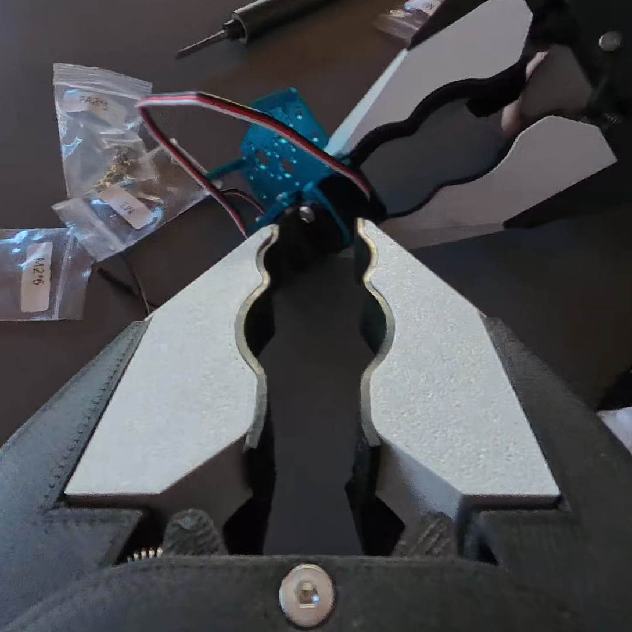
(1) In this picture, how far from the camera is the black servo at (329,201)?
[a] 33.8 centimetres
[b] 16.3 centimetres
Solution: [b] 16.3 centimetres
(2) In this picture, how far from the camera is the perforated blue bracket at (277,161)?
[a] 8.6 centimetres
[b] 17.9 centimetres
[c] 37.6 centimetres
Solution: [b] 17.9 centimetres
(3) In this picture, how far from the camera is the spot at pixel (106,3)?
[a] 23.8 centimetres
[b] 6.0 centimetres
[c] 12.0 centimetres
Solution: [a] 23.8 centimetres
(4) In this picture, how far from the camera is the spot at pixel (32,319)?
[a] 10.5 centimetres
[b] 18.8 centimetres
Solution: [b] 18.8 centimetres
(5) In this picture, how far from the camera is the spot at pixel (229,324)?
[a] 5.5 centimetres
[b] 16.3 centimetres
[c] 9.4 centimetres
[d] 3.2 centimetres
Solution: [c] 9.4 centimetres
